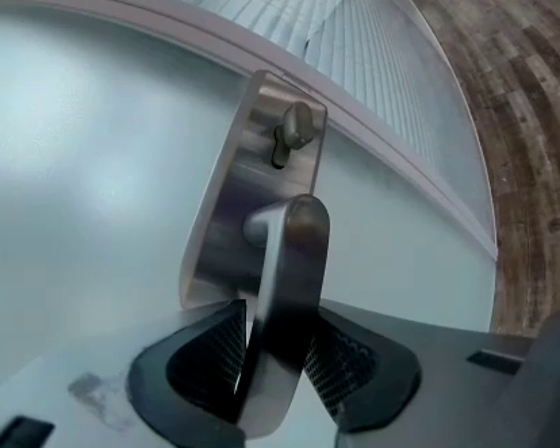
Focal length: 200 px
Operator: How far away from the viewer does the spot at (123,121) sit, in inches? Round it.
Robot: Measured from the camera, the spot at (123,121) is 5 inches away.
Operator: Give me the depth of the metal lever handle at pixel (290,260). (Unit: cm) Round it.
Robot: From the lens, the metal lever handle at pixel (290,260) is about 9 centimeters away.
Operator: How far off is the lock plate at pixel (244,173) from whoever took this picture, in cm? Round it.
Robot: From where the picture was taken, the lock plate at pixel (244,173) is about 12 centimeters away.
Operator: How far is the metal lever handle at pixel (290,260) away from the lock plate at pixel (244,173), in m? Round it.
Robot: The actual distance between the metal lever handle at pixel (290,260) and the lock plate at pixel (244,173) is close to 0.06 meters.
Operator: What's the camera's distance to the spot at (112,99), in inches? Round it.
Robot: The spot at (112,99) has a depth from the camera of 5 inches.
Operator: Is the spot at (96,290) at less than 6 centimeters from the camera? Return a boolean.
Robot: false
